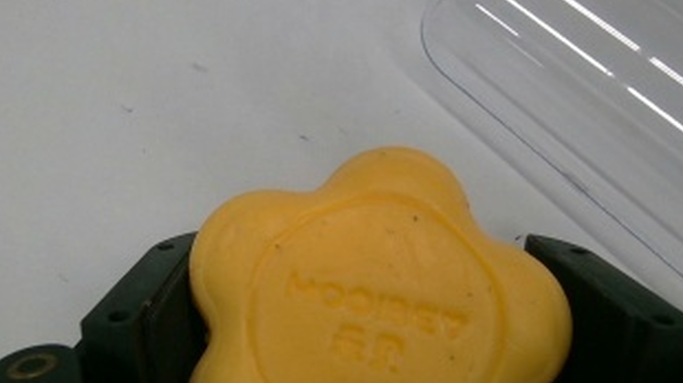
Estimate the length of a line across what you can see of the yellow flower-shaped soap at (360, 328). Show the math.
Physical span ≈ 5.2 cm
Opposite edges: (208, 324), (569, 335)
Span in the image = sqrt((569 - 208)^2 + (335 - 324)^2) = 361 px
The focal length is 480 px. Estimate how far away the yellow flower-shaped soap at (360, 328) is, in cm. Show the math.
Depth = focal length * physical span / span in the image = 480 * 5.2 / 361 = 6.9 cm
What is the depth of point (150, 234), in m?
0.114
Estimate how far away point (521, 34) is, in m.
0.136
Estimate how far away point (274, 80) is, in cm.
13.0
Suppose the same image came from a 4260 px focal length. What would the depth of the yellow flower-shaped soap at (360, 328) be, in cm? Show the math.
Depth = focal length * physical span / span in the image = 4260 * 5.2 / 361 = 61.4 cm
